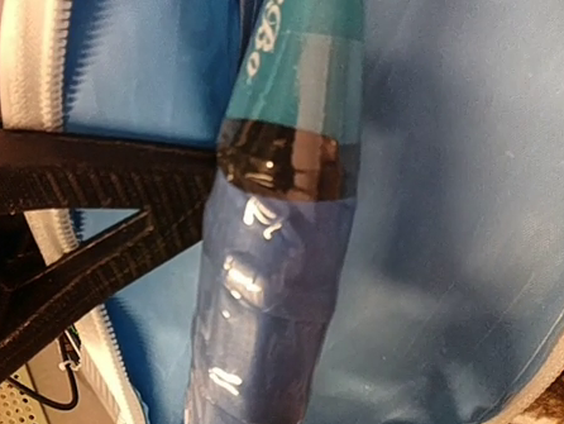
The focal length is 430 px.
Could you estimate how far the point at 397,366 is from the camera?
115 millimetres

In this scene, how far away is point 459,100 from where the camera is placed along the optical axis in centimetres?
9.8

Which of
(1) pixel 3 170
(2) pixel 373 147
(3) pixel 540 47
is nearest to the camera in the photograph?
(1) pixel 3 170

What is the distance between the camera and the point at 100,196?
0.232 feet

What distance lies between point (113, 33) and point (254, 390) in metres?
0.065

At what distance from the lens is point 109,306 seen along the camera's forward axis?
0.328ft

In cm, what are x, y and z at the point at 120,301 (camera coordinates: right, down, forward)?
(-4.0, 2.2, 10.0)

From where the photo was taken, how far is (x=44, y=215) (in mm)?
79

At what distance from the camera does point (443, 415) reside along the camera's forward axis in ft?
0.350

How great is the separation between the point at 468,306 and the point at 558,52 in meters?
0.064

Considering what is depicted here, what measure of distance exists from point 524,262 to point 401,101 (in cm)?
5.0

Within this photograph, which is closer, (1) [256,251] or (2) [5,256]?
(1) [256,251]

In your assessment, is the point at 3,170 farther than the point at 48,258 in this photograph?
No

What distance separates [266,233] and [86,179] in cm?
3.2

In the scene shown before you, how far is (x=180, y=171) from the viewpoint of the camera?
0.244 feet

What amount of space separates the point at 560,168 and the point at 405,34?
5.1 cm

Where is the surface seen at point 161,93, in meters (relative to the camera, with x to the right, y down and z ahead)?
(-0.020, -0.021, 0.071)

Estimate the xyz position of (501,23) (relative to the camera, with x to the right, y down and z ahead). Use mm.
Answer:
(52, -45, 88)

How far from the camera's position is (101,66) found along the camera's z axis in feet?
0.215

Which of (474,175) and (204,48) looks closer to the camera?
(204,48)

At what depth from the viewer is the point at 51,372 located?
41.9 centimetres

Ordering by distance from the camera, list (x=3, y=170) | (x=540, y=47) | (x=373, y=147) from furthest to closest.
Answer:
(x=373, y=147) > (x=540, y=47) > (x=3, y=170)

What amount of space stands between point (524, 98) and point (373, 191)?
0.047 meters
